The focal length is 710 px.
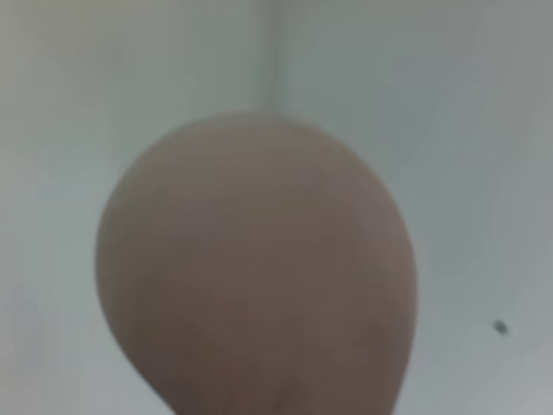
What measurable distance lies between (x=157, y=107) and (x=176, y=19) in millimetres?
26

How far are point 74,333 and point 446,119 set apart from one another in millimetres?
131

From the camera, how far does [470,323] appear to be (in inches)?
8.34

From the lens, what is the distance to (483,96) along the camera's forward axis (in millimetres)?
202

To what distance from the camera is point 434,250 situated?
0.210 meters

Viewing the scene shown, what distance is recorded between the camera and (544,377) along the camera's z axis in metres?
0.110

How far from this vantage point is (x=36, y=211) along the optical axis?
0.723ft

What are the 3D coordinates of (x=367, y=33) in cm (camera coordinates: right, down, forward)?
(2.5, -4.8, 20.2)

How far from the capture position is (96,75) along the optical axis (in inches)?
8.32

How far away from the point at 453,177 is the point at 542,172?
0.024m

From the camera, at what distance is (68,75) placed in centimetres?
21.2

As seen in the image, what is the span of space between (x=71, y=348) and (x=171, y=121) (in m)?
0.080

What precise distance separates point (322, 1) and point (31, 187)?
0.104m

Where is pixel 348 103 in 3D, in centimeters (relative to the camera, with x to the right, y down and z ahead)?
(2.0, -3.0, 20.6)

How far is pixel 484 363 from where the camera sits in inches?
8.37

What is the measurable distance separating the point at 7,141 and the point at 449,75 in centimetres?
13.2

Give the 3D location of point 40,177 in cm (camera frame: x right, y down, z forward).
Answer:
(-7.3, -0.9, 21.8)

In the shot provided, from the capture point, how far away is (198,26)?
0.206 metres
